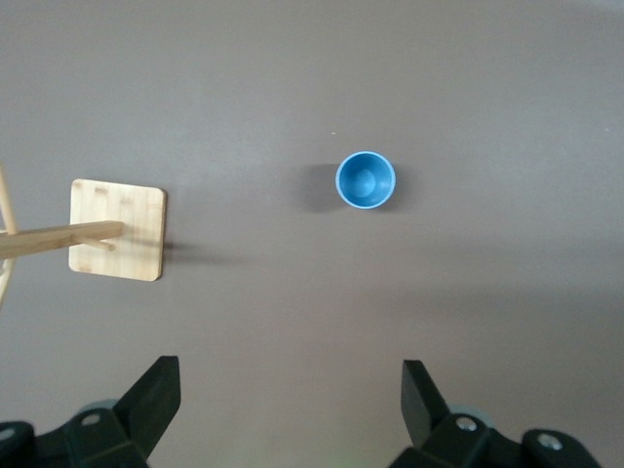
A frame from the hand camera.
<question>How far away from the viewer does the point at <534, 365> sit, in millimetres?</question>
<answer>The camera is 641 millimetres from the point at <534, 365>.</answer>
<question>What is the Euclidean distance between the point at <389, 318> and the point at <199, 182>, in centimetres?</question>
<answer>About 39.4 centimetres, straight-line.</answer>
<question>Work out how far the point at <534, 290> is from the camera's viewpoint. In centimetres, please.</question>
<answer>About 62.7 centimetres from the camera.</answer>
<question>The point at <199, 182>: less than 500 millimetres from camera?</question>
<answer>nope</answer>
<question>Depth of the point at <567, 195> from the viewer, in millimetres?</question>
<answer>Maybe 607 millimetres.</answer>
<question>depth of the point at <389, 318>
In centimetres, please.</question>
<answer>Depth: 64.3 centimetres.</answer>
